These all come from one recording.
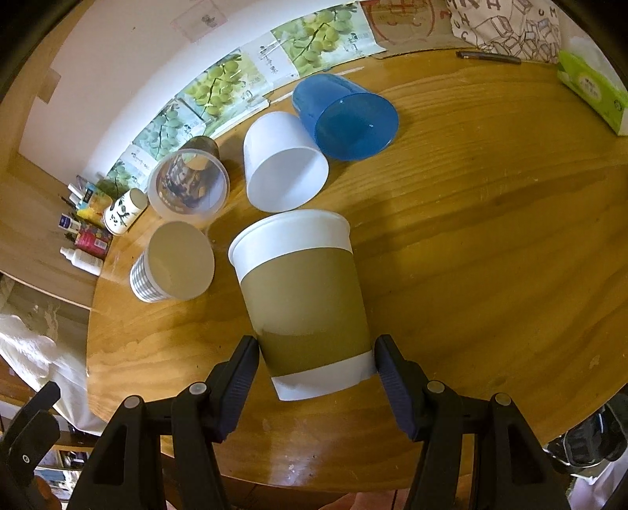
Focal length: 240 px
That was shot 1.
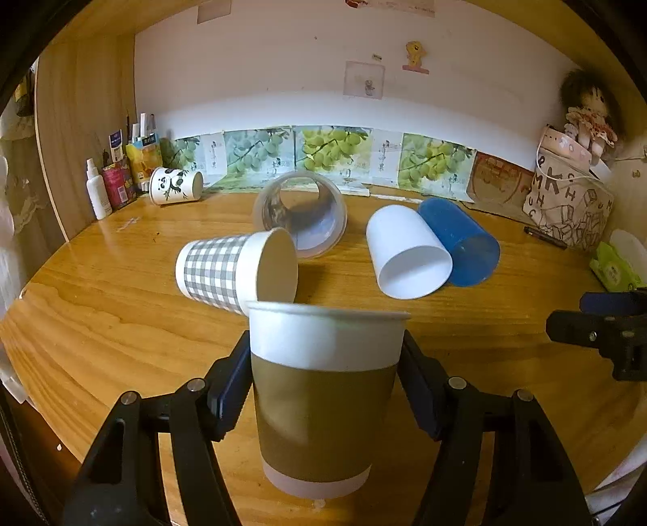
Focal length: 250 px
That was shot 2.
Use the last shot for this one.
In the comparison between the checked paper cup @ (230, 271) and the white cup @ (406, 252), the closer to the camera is the checked paper cup.
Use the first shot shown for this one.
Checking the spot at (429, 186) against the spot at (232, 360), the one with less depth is the spot at (232, 360).
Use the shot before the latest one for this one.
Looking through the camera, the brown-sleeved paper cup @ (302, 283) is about 10.5 cm away.
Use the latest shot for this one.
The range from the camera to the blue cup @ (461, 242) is 19.4 cm.
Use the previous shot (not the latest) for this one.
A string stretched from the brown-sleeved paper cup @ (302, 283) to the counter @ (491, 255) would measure 11.8 cm.
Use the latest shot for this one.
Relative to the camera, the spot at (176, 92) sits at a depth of 37.2 cm.
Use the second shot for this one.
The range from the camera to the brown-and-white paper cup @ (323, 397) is 7.9 cm.
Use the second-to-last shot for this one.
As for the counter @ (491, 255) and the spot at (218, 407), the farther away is the counter @ (491, 255).
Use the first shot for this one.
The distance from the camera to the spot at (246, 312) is 18.5 cm.
